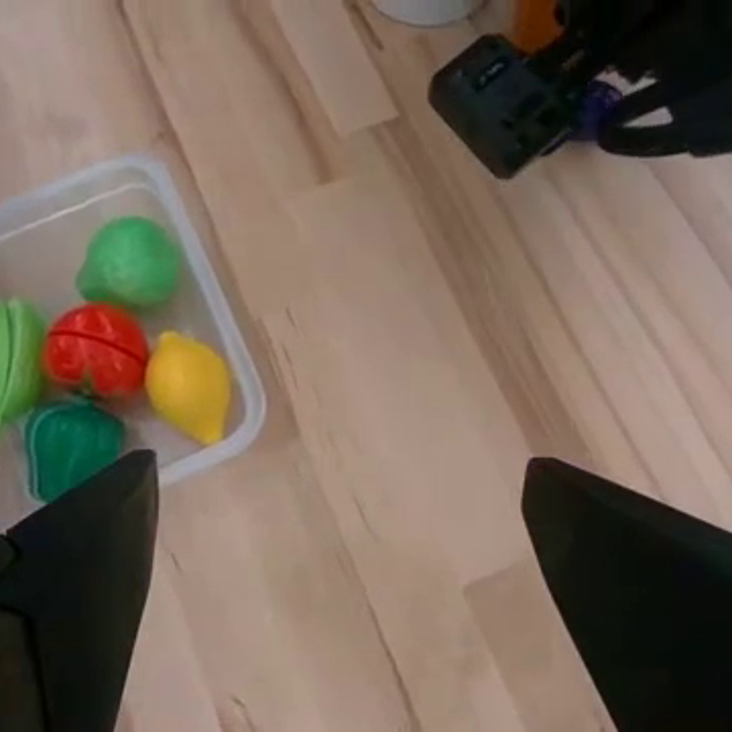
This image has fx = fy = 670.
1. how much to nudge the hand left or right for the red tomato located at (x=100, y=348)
left 3.9 in
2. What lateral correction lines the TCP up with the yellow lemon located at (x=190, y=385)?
left 2.2 in
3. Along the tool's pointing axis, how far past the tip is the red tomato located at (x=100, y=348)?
approximately 8.5 in
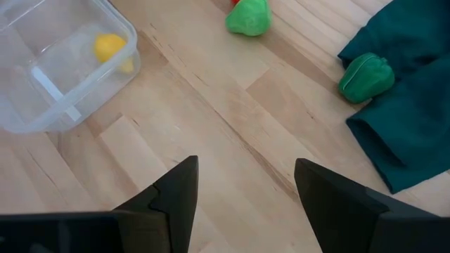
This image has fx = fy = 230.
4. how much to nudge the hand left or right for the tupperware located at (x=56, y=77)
left 9.8 in
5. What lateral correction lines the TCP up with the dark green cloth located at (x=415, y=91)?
right 8.0 in
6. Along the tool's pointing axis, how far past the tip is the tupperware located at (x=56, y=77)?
approximately 9.1 in
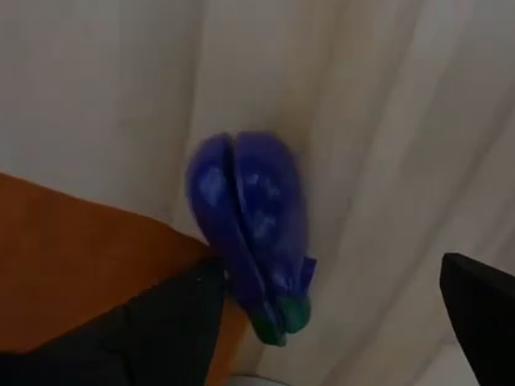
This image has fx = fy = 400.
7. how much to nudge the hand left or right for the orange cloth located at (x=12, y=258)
left 3.1 in
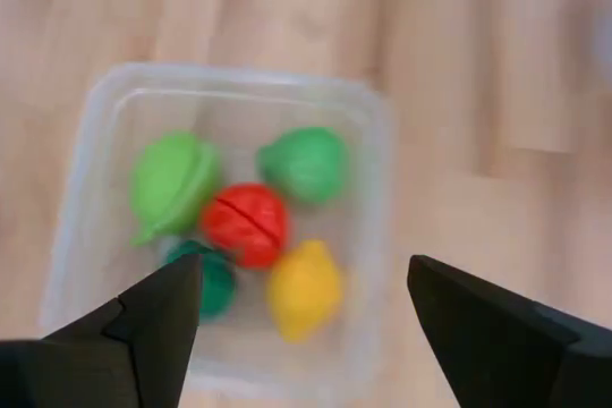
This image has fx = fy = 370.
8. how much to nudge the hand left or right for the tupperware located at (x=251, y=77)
left 0.9 in
